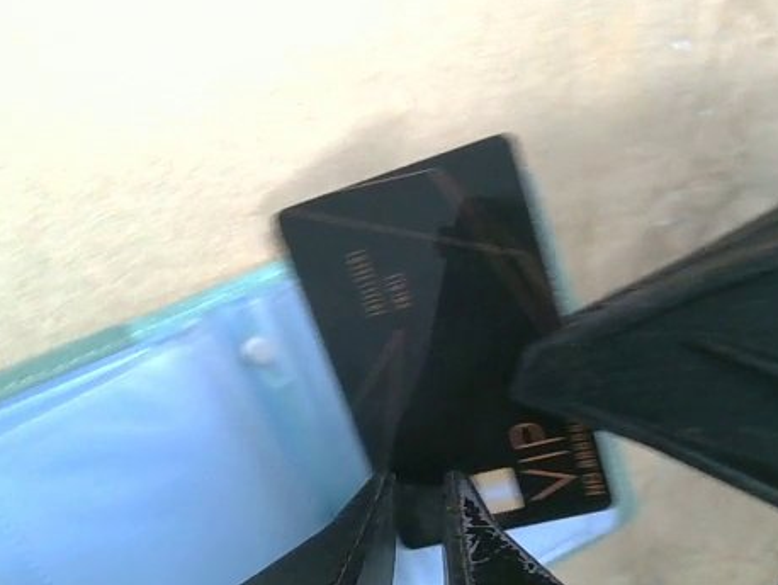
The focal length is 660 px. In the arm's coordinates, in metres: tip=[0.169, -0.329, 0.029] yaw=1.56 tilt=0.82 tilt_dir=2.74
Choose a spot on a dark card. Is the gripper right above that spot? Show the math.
Dark card: pixel (418, 264)
Where the gripper would land: (405, 479)
Offset right in the image ≈ -0.001 m
Offset up in the image ≈ 0.050 m
Image right, in the arm's axes = (cos(yaw), sin(yaw)) = (cos(1.56), sin(1.56)) = (0.011, 1.000)
Image up, in the arm's axes = (-sin(yaw), cos(yaw)) = (-1.000, 0.011)
Move = offset right × image right + offset up × image up = -0.001 × (0.011, 1.000) + 0.050 × (-1.000, 0.011) = (-0.050, 0.000) m
Goal = tip + move = (0.169, -0.329) + (-0.050, 0.000) = (0.119, -0.329) m
Distance to move = √((-0.050)² + 0.000²) = 0.050 m
Lined up (within 0.02 m)? 0.050 ≥ 0.02, so no
